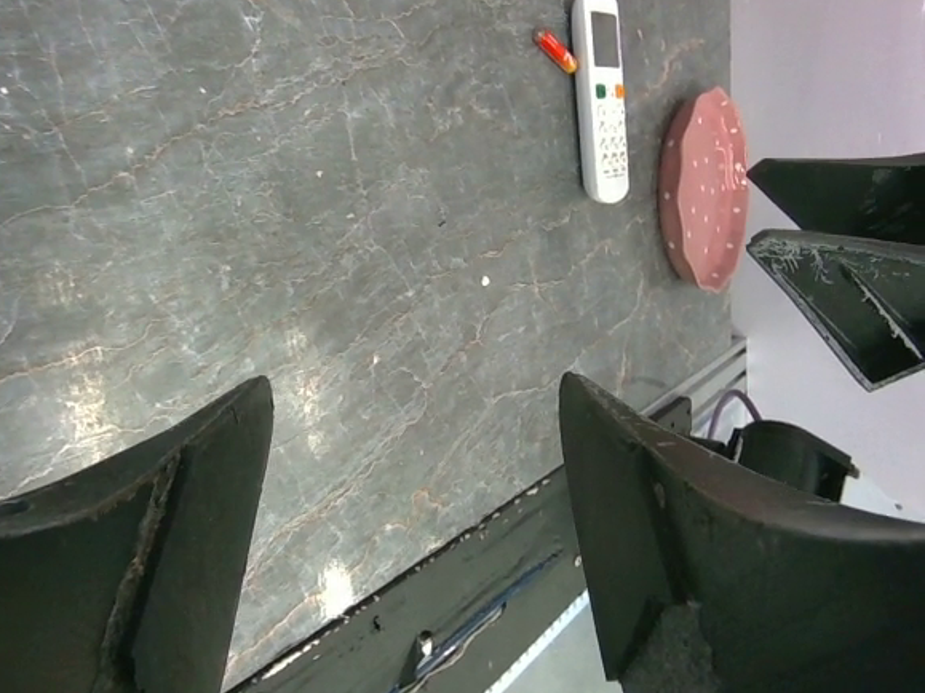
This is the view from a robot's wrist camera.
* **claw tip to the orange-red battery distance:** 334 millimeters
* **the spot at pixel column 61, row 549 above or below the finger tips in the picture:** below
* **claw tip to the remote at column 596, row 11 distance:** 376 millimeters
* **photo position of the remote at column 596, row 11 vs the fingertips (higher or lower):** higher
